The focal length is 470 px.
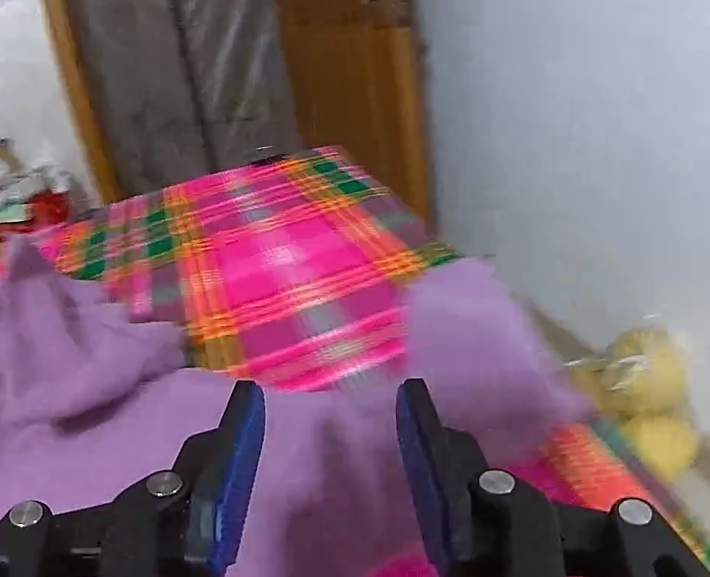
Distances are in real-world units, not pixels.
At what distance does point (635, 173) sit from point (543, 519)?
86.0 centimetres

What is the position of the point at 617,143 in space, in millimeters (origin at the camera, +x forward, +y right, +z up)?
(751, 491, 263)

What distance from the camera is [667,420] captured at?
2.364 ft

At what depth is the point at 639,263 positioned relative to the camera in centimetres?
80.2

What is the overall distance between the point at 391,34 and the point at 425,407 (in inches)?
36.64

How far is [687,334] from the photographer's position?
73.1cm

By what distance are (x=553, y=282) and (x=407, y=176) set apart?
0.439 metres

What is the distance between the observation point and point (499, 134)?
3.508ft

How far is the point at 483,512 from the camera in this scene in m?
0.074

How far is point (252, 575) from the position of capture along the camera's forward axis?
0.545ft

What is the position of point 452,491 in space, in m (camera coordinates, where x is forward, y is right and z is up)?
(0.079, 0.018, -0.037)

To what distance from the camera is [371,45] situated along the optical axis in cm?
96.1

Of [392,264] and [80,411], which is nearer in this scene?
[80,411]

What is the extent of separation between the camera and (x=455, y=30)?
41.11 inches

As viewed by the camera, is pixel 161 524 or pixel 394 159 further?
pixel 394 159

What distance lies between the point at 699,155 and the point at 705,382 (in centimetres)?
42.4

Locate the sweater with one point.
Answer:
(44, 423)

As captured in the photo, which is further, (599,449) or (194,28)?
(194,28)
